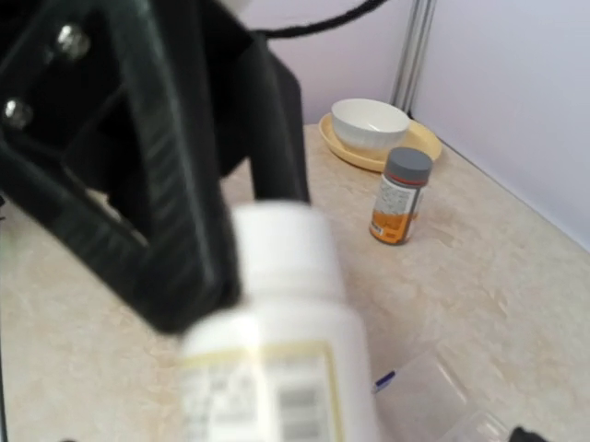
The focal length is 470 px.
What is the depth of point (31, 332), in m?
0.39
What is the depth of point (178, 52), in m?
0.08
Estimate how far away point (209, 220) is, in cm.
7.1
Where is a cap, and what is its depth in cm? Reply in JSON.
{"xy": [288, 255], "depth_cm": 7.3}
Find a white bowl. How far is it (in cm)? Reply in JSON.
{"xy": [361, 115], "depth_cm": 73.9}
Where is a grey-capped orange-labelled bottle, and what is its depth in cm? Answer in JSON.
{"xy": [404, 179], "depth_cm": 50.2}
